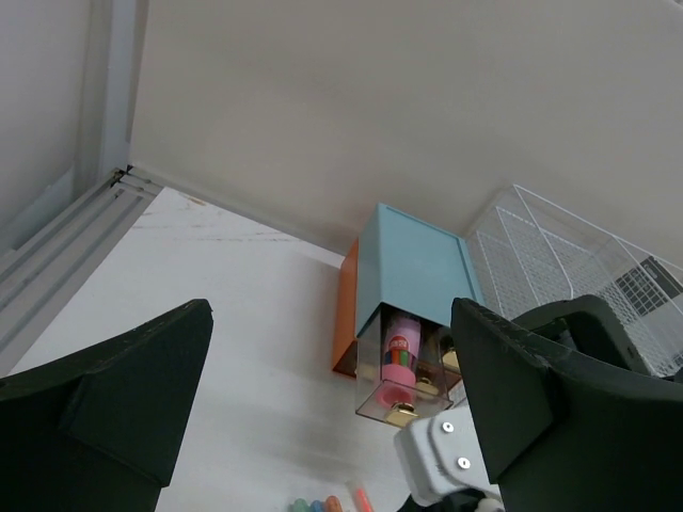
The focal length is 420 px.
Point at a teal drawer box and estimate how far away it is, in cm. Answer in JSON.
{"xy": [416, 267], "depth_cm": 56.3}
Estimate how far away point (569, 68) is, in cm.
58.3
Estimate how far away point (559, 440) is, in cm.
7.3
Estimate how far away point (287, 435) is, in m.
0.465
